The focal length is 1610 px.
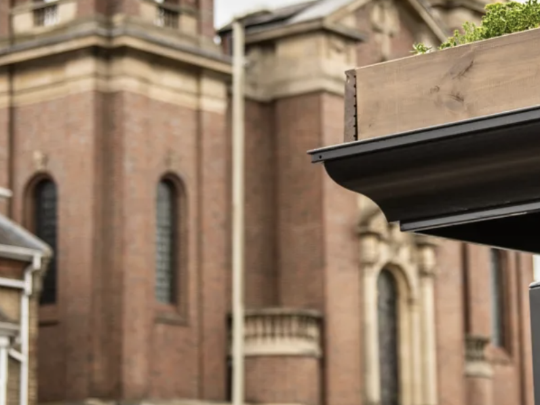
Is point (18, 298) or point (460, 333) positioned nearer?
point (18, 298)

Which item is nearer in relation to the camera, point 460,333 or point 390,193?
point 390,193

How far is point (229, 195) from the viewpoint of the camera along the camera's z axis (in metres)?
39.4

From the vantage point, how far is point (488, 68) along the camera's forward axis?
135 inches

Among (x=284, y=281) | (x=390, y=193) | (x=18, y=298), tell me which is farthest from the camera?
(x=284, y=281)

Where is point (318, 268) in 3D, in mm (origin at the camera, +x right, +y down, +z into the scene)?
(1174, 1590, 39119)

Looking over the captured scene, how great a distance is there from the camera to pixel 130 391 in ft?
116

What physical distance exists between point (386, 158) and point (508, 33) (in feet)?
1.56

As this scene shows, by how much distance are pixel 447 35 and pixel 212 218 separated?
39.6ft

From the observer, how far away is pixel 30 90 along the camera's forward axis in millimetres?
37887

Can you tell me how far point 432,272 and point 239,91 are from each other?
46.8ft

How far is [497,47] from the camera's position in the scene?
135 inches

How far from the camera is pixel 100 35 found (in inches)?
1436

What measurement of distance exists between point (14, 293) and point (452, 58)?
31.0 m

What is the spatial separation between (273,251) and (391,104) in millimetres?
36965

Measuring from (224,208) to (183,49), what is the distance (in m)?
4.06

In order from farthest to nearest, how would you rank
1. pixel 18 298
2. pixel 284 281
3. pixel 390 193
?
1. pixel 284 281
2. pixel 18 298
3. pixel 390 193

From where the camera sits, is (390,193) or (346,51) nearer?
(390,193)

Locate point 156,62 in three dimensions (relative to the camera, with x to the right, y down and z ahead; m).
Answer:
(-2.62, -3.23, 37.46)

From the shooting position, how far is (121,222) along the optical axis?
36.1 metres

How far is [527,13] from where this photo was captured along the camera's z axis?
380cm

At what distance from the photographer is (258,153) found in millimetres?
40808

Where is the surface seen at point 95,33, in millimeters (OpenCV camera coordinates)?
(-3910, -3794, 36472)
